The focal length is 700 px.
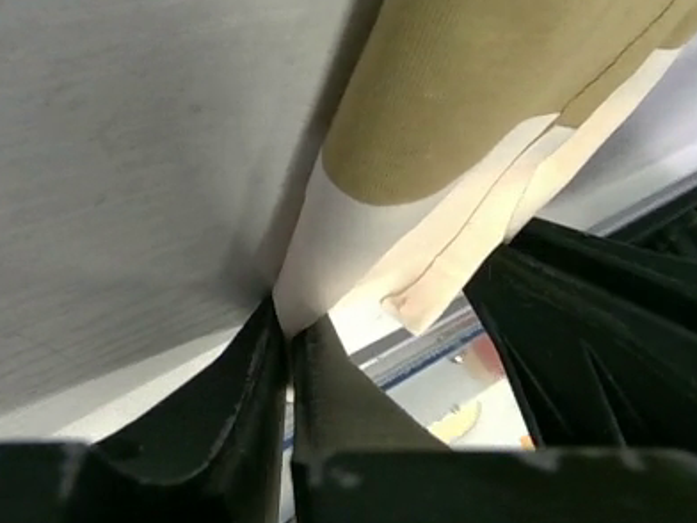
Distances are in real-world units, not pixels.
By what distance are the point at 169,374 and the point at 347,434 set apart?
81 millimetres

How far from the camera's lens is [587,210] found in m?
0.292

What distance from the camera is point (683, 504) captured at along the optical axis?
3.3 centimetres

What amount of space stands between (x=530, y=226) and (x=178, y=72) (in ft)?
0.428

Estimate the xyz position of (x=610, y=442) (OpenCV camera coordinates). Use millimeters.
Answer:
(61, 42, 168)

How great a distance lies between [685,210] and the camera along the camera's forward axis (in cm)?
44.1

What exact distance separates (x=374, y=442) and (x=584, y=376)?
4.23 inches

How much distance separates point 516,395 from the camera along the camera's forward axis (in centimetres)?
18.6

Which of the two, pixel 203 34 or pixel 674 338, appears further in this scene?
pixel 674 338

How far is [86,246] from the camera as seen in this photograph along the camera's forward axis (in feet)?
0.293

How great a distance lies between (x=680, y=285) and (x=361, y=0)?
0.122 meters

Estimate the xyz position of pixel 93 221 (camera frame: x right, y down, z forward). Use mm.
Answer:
(-32, -5, 86)

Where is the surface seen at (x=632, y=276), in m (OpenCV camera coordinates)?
(0.069, 0.004, 0.174)

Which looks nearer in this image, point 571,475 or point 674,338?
point 571,475

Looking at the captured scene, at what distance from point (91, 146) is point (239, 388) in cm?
3.8

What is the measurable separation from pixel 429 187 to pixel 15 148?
2.35 inches

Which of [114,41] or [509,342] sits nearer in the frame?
[114,41]

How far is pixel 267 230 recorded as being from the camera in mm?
118

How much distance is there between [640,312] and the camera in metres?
0.164

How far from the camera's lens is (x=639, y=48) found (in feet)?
0.415

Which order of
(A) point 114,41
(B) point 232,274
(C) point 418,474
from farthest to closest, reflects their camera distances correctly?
1. (B) point 232,274
2. (A) point 114,41
3. (C) point 418,474

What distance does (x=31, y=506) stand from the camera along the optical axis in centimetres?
3.2

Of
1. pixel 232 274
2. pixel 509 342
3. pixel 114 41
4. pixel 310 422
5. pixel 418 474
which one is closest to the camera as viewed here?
pixel 418 474
